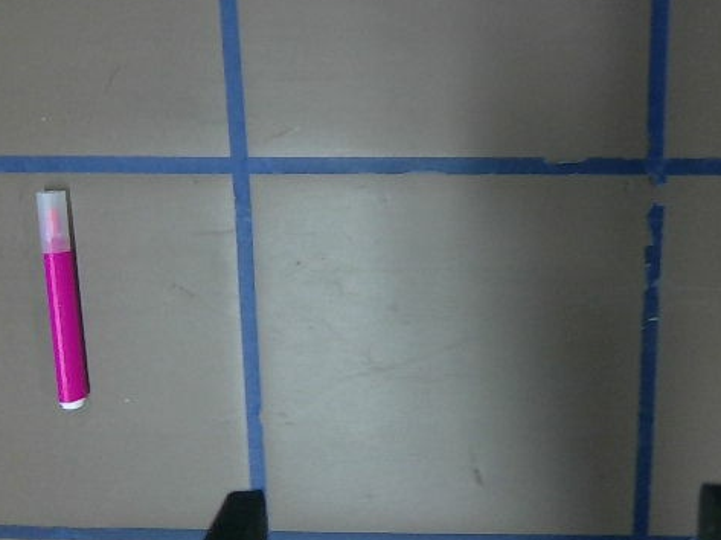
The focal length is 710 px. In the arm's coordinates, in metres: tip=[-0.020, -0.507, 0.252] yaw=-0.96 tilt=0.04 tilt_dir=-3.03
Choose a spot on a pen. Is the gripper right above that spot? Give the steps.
Pen: at (66, 299)
Going straight down, the gripper lands at: (455, 279)
Gap right in the image ≈ -0.233 m
Gap up in the image ≈ -0.007 m
Image right, in the arm's axes = (cos(yaw), sin(yaw)) = (cos(-0.96), sin(-0.96)) = (0.574, -0.819)
Image up, in the arm's axes = (-sin(yaw), cos(yaw)) = (0.819, 0.574)
Move = gap right × image right + gap up × image up = -0.233 × (0.574, -0.819) + (-0.007) × (0.819, 0.574) = (-0.139, 0.187) m
New position = tip + move = (-0.020, -0.507) + (-0.139, 0.187) = (-0.159, -0.320) m
Distance to move = √((-0.139)² + 0.187²) = 0.233 m
Lined up (within 0.02 m)? 0.233 ≥ 0.02, so no
